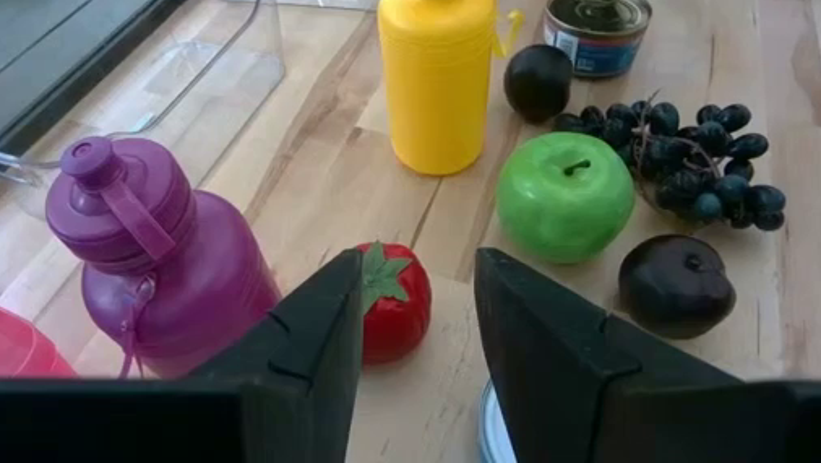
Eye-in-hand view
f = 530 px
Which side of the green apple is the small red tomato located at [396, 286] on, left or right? left
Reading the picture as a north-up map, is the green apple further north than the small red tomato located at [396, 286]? yes
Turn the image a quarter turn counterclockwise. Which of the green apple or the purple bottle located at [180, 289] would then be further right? the purple bottle
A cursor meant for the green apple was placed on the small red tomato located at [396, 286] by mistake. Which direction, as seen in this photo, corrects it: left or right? right
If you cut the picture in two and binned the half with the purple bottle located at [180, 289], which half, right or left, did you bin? left
